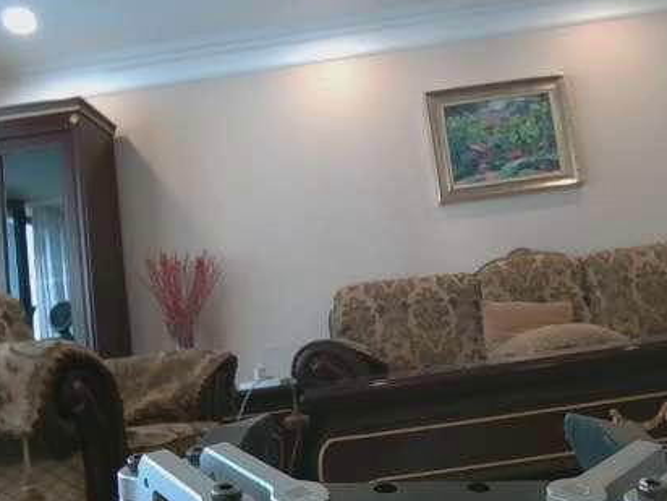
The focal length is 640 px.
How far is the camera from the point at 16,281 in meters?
3.305

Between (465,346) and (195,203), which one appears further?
(195,203)

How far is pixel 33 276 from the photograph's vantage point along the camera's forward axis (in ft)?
10.999

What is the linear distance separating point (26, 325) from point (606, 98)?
311.6cm

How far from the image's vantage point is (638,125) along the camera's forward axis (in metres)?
3.498

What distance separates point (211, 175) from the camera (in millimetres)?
3728

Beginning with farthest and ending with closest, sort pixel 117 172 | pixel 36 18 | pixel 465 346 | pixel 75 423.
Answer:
pixel 117 172, pixel 36 18, pixel 465 346, pixel 75 423

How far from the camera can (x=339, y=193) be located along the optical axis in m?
3.623

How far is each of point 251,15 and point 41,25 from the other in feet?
3.601

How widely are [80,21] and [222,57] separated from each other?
76.2 centimetres

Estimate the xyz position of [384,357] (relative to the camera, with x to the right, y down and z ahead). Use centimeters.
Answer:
(24.9, 51.4, 303.9)

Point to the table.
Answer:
(593,409)

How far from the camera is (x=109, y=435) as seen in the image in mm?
1299

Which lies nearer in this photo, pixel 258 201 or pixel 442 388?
pixel 442 388

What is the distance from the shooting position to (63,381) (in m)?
1.180

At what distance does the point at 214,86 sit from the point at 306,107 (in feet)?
1.843

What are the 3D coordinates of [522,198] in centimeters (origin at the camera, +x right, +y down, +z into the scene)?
(105.6, -28.9, 350.5)

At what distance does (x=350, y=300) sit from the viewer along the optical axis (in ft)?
10.554
